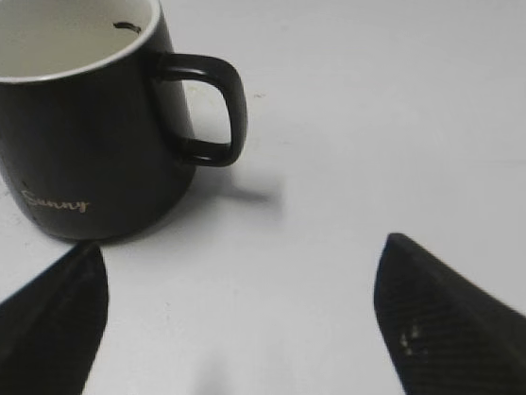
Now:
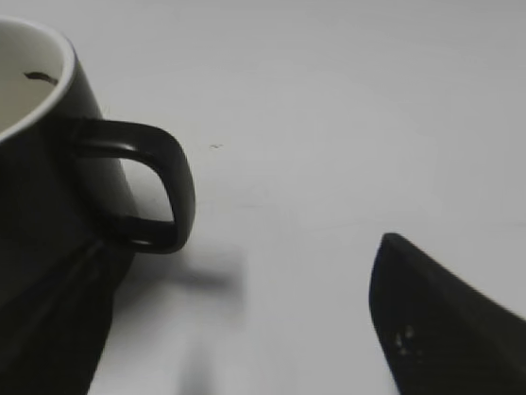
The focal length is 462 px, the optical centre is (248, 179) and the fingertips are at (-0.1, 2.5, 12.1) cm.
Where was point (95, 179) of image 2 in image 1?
[168, 106]
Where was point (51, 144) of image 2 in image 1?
[143, 70]
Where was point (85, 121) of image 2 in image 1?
[166, 54]
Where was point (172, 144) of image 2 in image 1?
[233, 73]
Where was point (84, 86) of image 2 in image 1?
[165, 30]
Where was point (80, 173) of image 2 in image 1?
[158, 98]
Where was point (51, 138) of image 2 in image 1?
[143, 66]
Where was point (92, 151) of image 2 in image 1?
[172, 76]
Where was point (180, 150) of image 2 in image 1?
[238, 79]
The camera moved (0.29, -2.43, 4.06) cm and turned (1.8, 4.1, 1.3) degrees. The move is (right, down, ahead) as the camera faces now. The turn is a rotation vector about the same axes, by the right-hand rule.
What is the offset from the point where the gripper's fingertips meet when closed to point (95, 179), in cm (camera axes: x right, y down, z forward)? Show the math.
Same point in image 1: (168, 106)
Lens distortion: small
With the camera's turn undone = (168, 106) rotated by (-1.8, -4.1, -1.3) degrees = (132, 122)
Disparity in y = 122 - 179 = -57 px
Pixels from centre = 122 - 179 = -57 px
Depth = (focal length * move down - pixels from centre * move ahead) / disparity = (462 * (-2.43) - (-57) * 4.06) / (-57) = (-1122.66 - (-231.42)) / (-57) = -891.24 / (-57) = 15.6 cm
Right of the camera = (x - centre x) * depth / focal length = (95 - 248) * 15.6 / 462 = -5.2 cm
Down from the camera = (y - centre y) * depth / focal length = (179 - 179) * 15.6 / 462 = 0.0 cm
From the fingertips = (right, down, depth) - fingertips = (-5.2, 0.0, 15.6) - (-0.1, 2.5, 12.1) = (-5.1, -2.5, 3.5) cm
Would closing now pinch that exact spot? no
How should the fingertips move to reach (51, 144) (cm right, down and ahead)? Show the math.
Same point in image 1: (143, 70)
Lens distortion: small
With the camera's turn undone = (143, 70) rotated by (-1.8, -4.1, -1.3) degrees = (106, 86)
Disparity in y = 86 - 144 = -58 px
Pixels from centre = 86 - 179 = -93 px
Depth = (focal length * move down - pixels from centre * move ahead) / disparity = (462 * (-2.43) - (-93) * 4.06) / (-58) = (-1122.66 - (-377.58)) / (-58) = -745.08 / (-58) = 12.8 cm
Right of the camera = (x - centre x) * depth / focal length = (51 - 248) * 12.8 / 462 = -5.5 cm
Down from the camera = (y - centre y) * depth / focal length = (144 - 179) * 12.8 / 462 = -1.0 cm
From the fingertips = (right, down, depth) - fingertips = (-5.5, -1.0, 12.8) - (-0.1, 2.5, 12.1) = (-5.4, -3.5, 0.7) cm
Would closing now pinch that exact spot? no
